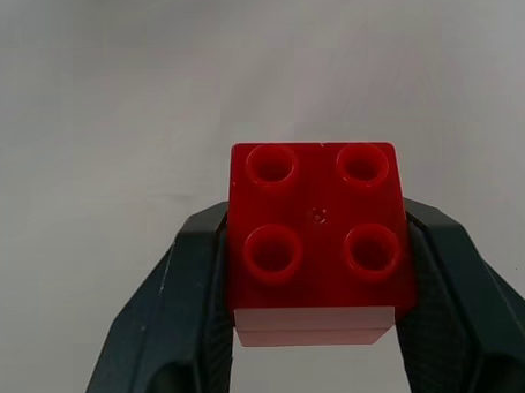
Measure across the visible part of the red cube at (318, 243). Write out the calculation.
True size ~ 3.1 cm
Endpoints: (229, 243), (409, 243)
Size in pixels = 409 - 229 = 180 px
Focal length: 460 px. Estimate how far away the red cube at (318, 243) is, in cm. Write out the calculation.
Depth = focal length * true size / size in pixels = 460 * 3.1 / 180 = 7.9 cm
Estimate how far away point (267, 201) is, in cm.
8.1
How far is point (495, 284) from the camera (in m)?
0.065
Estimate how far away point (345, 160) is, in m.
0.083
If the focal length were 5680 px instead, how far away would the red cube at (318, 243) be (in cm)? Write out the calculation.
Depth = focal length * true size / size in pixels = 5680 * 3.1 / 180 = 97.8 cm
